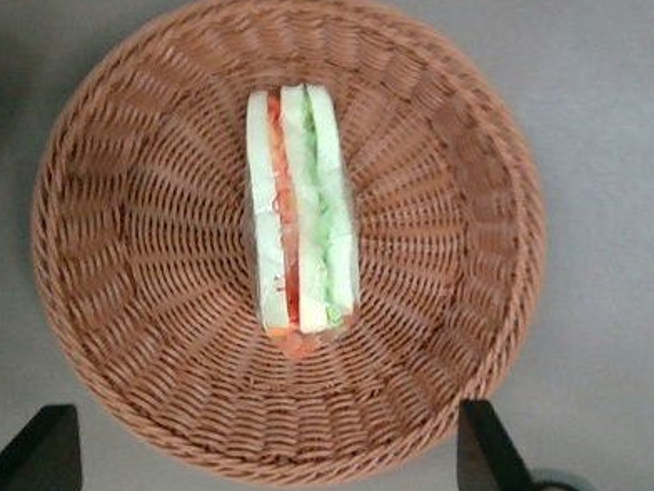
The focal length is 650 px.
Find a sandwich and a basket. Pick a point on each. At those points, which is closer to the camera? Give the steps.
Sandwich: at (299, 216), depth ≈ 32.6 cm
Basket: at (139, 242), depth ≈ 41.1 cm
Compare the depths: 32.6 < 41.1
Closer: sandwich
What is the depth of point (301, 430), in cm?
41.5
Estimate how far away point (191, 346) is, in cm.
42.7
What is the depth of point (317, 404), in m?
0.429
